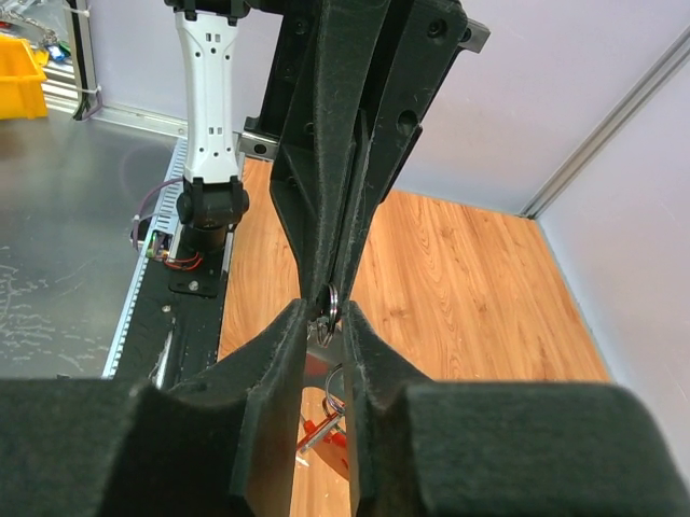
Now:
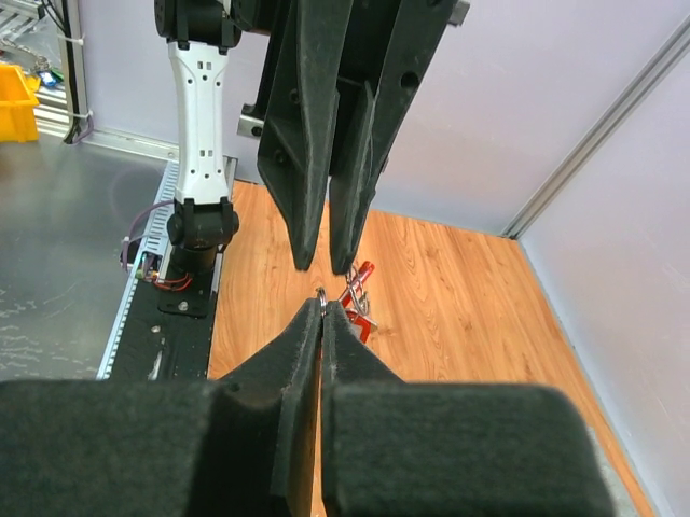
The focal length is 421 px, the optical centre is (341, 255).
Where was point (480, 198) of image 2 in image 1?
[498, 176]
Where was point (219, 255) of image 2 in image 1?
[229, 234]
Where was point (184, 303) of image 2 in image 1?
[195, 282]
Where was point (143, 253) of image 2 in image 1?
[154, 232]
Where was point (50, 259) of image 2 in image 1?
[61, 237]
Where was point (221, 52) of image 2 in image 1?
[230, 23]
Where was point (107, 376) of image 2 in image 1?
[118, 355]
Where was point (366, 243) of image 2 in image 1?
[378, 224]
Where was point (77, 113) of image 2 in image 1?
[85, 88]
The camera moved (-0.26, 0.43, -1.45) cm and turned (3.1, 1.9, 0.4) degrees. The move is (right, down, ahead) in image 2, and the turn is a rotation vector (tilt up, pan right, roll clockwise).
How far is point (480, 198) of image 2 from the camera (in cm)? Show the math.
Same point in image 1: (498, 176)
Lens distortion: small
With the camera's turn undone = (498, 176) rotated by (-3.1, -1.9, -0.4) degrees = (481, 199)
Shift in x = 481 - 480 = 1 px, too small to triangulate
Estimated depth ≈ 102.4 cm
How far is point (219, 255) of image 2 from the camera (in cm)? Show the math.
Same point in image 1: (229, 234)
Lens distortion: small
With the camera's turn undone = (229, 234) rotated by (-3.1, -1.9, -0.4) degrees = (214, 258)
Shift in x = 214 - 219 = -5 px, too small to triangulate
Estimated depth ≈ 70.4 cm
